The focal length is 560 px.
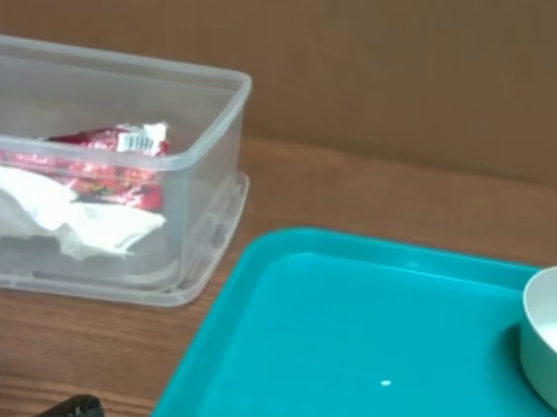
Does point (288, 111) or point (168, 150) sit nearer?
point (168, 150)

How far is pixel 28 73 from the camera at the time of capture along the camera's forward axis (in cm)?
48.8

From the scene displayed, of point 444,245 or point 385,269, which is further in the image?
point 444,245

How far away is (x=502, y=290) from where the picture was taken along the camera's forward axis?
1.312 ft

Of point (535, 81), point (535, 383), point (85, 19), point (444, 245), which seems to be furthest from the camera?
point (85, 19)

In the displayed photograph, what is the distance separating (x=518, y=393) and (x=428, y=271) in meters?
0.122

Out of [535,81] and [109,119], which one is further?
[535,81]

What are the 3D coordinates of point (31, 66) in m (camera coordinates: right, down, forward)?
(-0.190, -0.111, 0.484)

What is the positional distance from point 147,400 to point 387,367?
0.135 metres

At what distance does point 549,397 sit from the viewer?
29.5cm

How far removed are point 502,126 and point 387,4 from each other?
170 millimetres

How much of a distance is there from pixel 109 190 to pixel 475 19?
0.370 metres

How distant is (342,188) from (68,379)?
0.298 metres

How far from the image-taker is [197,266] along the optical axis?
0.402 metres

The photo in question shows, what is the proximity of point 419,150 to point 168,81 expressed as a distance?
0.885 ft

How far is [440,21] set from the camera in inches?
20.65

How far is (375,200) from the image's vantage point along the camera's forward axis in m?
0.519

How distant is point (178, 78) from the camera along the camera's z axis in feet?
1.525

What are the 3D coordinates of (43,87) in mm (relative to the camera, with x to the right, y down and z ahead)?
(-183, -97, 490)

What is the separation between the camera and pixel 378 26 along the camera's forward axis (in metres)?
0.542

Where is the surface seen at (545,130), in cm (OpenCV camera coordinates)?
(27.7, -8.3, 54.6)

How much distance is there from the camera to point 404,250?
41.6 centimetres

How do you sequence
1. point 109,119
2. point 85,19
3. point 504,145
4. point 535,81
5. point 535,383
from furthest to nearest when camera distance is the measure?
point 85,19 → point 504,145 → point 535,81 → point 109,119 → point 535,383
